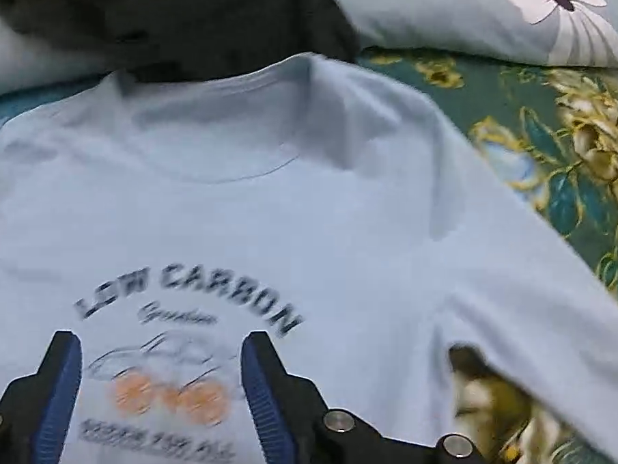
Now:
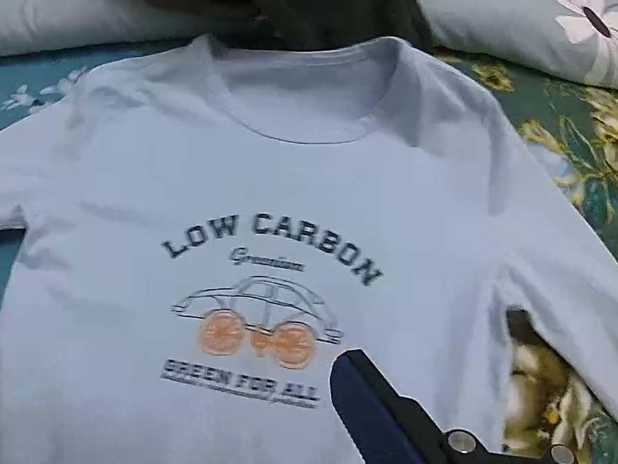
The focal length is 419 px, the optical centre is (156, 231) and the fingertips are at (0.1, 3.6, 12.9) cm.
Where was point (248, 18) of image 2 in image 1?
[154, 51]
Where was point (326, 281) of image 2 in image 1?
[240, 333]
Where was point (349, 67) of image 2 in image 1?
[261, 92]
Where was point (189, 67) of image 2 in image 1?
[100, 110]
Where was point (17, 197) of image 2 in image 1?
out of view
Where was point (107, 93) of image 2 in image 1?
[21, 146]
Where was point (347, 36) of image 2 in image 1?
[258, 57]
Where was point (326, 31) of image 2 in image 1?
[233, 56]
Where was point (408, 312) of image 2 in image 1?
[334, 359]
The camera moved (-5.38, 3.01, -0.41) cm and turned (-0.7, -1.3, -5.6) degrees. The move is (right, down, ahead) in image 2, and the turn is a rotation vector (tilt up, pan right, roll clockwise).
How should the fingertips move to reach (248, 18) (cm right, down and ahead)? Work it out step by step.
In image 1: (154, 51)
Lens distortion: too large to triangulate
Depth by eye ≈ 27.5 cm
Right of the camera ≈ 6.8 cm
Down from the camera ≈ -15.7 cm
Offset = (right, down, depth) − fingertips = (6.8, -15.7, 27.5) − (0.1, 3.6, 12.9) = (6.7, -19.3, 14.6) cm
Between the fingers? no
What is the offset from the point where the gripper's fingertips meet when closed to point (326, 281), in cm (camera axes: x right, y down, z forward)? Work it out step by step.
In image 1: (240, 333)
Lens distortion: too large to triangulate
Depth by eye ≈ 23.3 cm
Right of the camera ≈ 10.1 cm
Down from the camera ≈ 3.0 cm
Offset = (right, down, depth) − fingertips = (10.1, 3.0, 23.3) − (0.1, 3.6, 12.9) = (10.0, -0.6, 10.4) cm
Between the fingers? no
